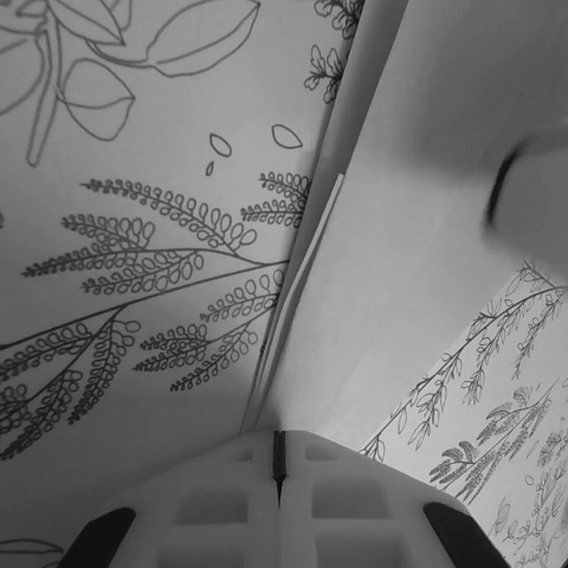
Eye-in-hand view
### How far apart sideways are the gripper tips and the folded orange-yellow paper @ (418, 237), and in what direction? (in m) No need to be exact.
0.03 m right.

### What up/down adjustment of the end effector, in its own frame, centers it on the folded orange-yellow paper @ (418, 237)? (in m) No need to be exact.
0.04 m up.

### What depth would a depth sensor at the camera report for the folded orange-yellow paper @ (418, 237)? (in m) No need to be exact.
Around 0.11 m.

